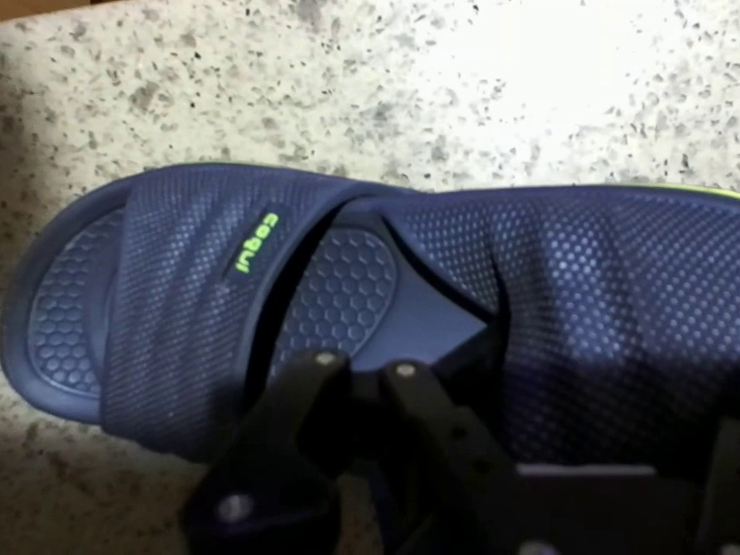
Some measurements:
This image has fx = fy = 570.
- the point at (8, 95) z-depth: 9.9 in
- the point at (548, 85) z-depth: 8.5 in
- the point at (529, 167) z-depth: 8.7 in
- the point at (70, 146) z-depth: 9.9 in
- the point at (15, 474) z-depth: 10.7 in
